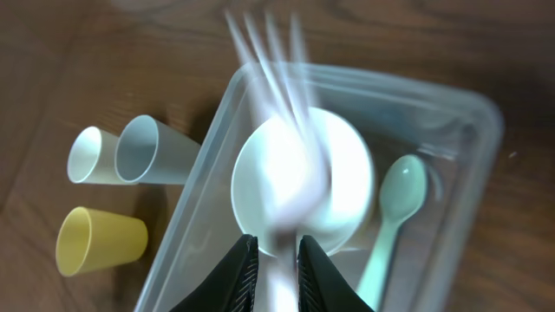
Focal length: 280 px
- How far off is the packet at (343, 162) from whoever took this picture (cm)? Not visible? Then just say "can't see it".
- can't see it
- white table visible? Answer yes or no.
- no
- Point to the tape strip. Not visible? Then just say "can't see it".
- can't see it
